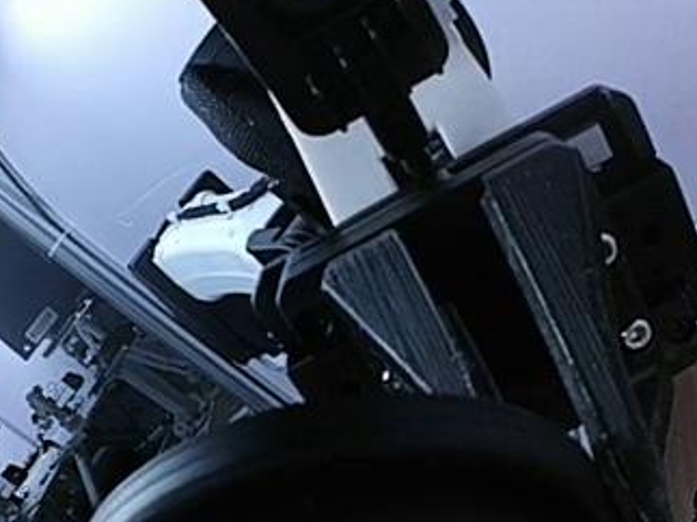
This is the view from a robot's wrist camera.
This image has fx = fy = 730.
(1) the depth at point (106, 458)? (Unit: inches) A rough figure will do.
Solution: 135 in.
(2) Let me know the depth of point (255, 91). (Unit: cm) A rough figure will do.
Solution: 22 cm.
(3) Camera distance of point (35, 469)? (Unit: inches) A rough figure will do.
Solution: 129 in.
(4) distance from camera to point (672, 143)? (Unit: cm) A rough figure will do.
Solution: 66 cm.
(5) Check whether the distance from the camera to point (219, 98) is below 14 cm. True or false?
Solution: False.
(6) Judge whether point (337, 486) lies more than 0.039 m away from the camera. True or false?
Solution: True.
